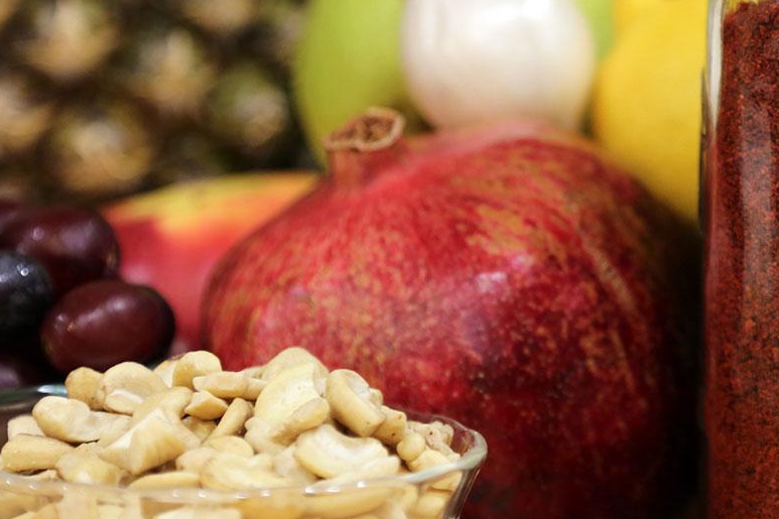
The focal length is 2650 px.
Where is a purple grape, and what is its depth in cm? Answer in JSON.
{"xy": [107, 326], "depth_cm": 52.6}
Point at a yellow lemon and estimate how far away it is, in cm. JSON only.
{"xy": [656, 90], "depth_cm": 59.9}
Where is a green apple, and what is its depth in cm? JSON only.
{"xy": [372, 1], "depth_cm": 67.3}
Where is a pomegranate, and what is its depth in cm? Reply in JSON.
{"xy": [494, 334], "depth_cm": 53.0}
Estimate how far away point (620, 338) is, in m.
0.545
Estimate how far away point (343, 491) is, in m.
0.449
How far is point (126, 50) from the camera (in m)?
0.718
